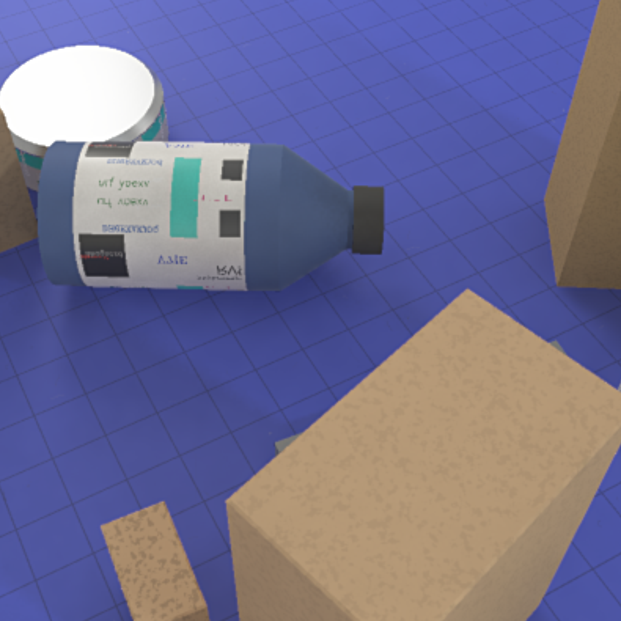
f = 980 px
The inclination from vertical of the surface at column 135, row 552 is 90 deg.
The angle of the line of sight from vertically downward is 38 deg.
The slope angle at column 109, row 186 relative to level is 22 deg.
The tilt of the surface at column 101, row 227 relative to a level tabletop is 53 deg.
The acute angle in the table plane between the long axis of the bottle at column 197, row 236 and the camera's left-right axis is 1 deg.
